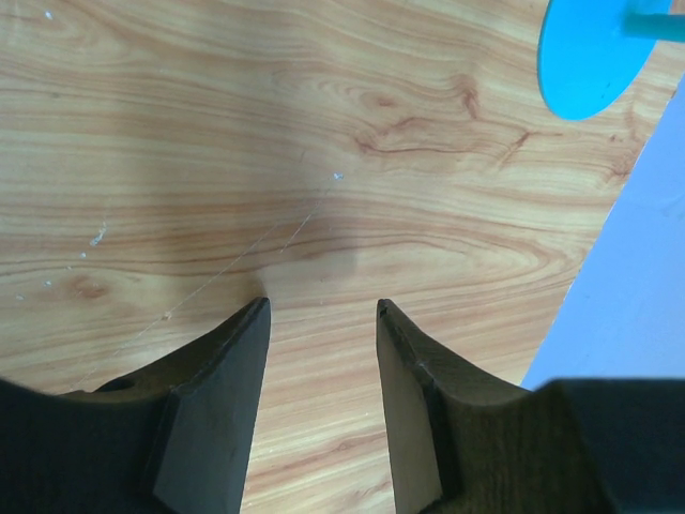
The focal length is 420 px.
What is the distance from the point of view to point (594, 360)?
0.319m

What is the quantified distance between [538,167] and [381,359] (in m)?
0.123

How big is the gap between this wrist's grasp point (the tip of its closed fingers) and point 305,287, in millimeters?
13

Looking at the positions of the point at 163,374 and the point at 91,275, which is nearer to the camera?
the point at 163,374

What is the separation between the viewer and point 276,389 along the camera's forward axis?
0.178 m

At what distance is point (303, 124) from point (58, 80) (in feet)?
0.205

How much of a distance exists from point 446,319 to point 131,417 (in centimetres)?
18.3

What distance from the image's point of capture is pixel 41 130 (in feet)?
0.316

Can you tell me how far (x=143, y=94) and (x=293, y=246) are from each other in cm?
6.6

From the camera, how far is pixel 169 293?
13.3cm

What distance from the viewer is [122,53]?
0.318ft

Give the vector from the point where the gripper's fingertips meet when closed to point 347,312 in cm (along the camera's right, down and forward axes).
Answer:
(1.0, 0.5, 2.7)

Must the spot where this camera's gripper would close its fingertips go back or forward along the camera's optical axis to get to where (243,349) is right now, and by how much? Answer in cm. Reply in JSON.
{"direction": "back", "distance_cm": 4.1}

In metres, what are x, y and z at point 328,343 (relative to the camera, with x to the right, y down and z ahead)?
(-0.005, 0.038, 0.180)

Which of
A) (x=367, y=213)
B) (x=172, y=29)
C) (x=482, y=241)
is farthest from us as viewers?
(x=482, y=241)

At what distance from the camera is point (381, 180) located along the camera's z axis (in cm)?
15.1

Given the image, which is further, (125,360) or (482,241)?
(482,241)

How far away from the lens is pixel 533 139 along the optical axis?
0.590 ft

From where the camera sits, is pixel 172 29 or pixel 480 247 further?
pixel 480 247

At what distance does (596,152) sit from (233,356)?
0.202 m

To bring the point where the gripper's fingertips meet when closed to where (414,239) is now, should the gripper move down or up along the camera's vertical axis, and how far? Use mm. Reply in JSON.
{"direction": "up", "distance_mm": 26}

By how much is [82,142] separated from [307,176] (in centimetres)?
6.3

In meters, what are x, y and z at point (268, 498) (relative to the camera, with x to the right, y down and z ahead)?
(-0.037, 0.128, 0.216)

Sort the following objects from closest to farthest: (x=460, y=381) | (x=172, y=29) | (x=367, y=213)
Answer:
(x=460, y=381), (x=172, y=29), (x=367, y=213)

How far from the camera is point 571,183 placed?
0.686ft

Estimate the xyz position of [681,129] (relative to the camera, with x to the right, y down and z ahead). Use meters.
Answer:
(0.207, -0.076, 0.250)

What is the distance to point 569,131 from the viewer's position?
189mm
